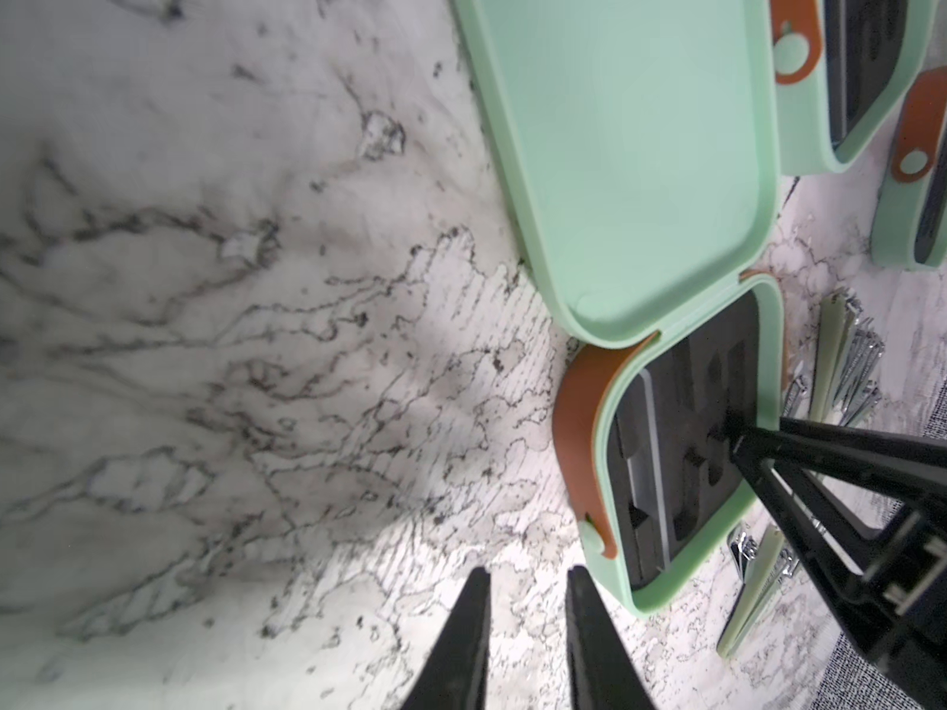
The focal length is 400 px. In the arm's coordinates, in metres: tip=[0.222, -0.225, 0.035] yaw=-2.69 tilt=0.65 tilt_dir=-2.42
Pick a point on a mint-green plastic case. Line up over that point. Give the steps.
Mint-green plastic case: pixel (628, 105)
Going straight down, the gripper lands at: (467, 526)
Error right in the picture ≈ 0.046 m
Error up in the picture ≈ 0.104 m
Picture right, in the arm's axes = (cos(yaw), sin(yaw)) = (cos(-2.69), sin(-2.69)) = (-0.900, -0.436)
Picture up, in the arm's axes = (-sin(yaw), cos(yaw)) = (0.436, -0.900)
Move = error right × picture right + error up × picture up = 0.046 × (-0.900, -0.436) + 0.104 × (0.436, -0.900) = (0.004, -0.114) m
New position = tip + move = (0.222, -0.225) + (0.004, -0.114) = (0.226, -0.339) m
Distance to move = √(0.004² + (-0.114)²) = 0.114 m
Already lined up (within 0.02 m)? 0.114 ≥ 0.02, so no
